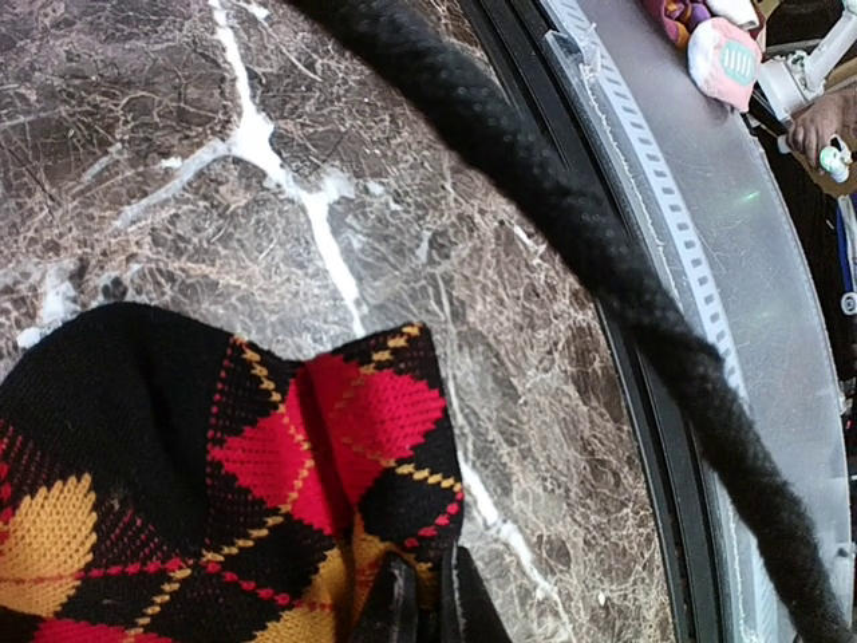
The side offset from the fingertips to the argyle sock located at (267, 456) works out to 3.0 centimeters left.
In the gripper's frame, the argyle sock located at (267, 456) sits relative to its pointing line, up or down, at 3.2 centimeters up.
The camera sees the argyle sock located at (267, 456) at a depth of 8.0 centimeters.
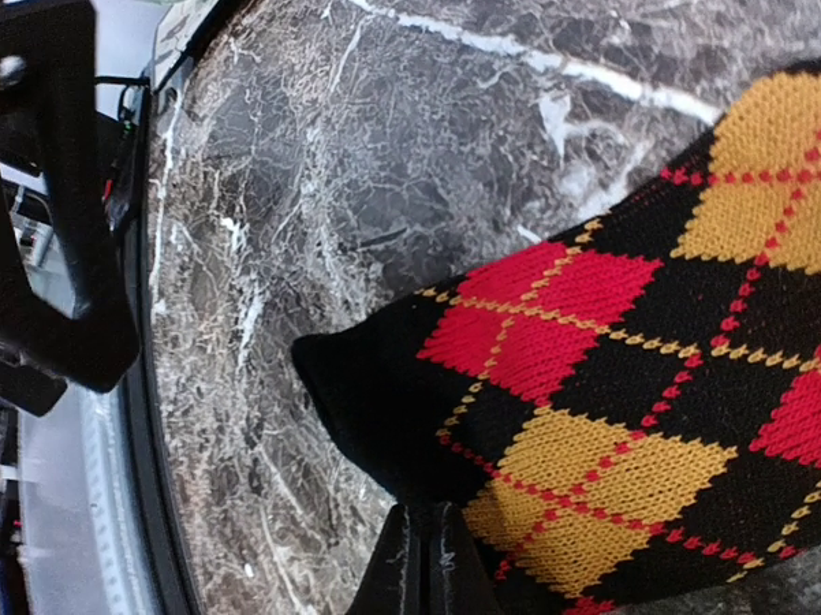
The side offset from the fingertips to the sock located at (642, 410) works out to 3.8 centimeters right.
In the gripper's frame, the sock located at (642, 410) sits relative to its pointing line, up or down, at 3.5 centimeters up.
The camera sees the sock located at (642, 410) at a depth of 7.5 centimeters.
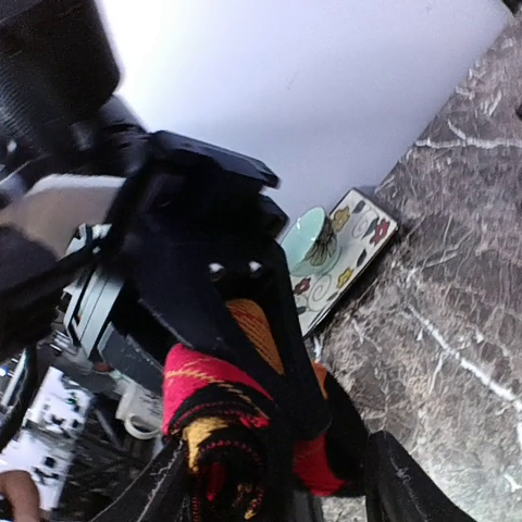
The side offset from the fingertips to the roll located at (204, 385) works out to 2.0 centimeters left.
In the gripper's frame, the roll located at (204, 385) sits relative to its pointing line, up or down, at 1.8 centimeters up.
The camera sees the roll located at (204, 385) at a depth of 9.3 centimeters.
